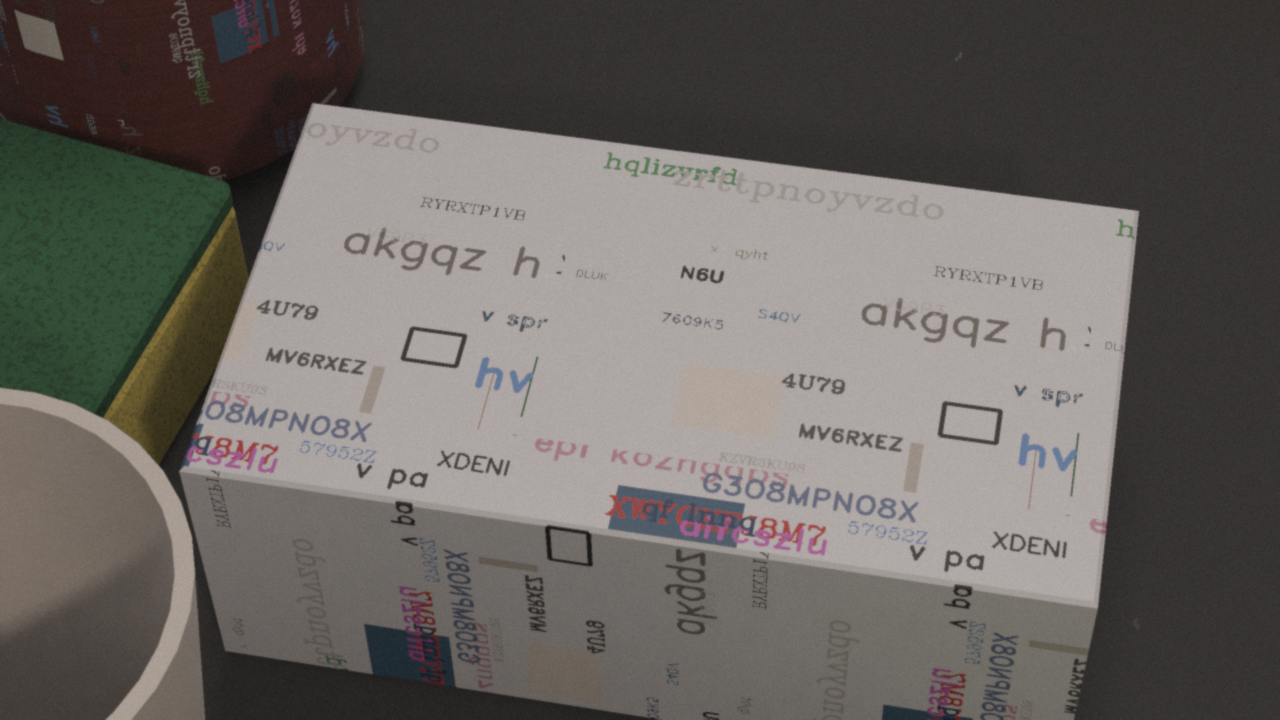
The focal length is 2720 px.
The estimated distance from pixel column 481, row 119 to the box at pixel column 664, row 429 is 15.3 centimetres.
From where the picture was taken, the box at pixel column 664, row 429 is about 48.7 centimetres away.
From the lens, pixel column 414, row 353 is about 49.9 centimetres away.
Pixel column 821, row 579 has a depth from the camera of 47.2 centimetres.
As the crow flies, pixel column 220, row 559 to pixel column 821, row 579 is 11.4 centimetres.
